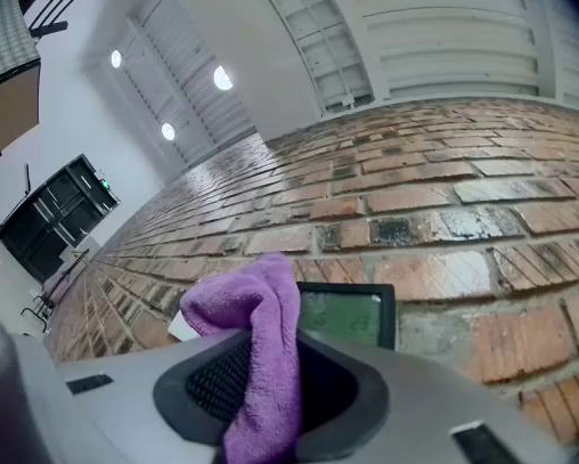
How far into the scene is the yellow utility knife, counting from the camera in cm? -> I can't tell, because I don't see any yellow utility knife.
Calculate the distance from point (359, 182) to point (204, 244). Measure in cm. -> My estimate is 31.8 centimeters.
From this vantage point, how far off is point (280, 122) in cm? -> I'd estimate 96.4 centimeters.
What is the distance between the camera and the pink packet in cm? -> I don't see a pink packet.
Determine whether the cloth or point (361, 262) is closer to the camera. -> Looks like the cloth.
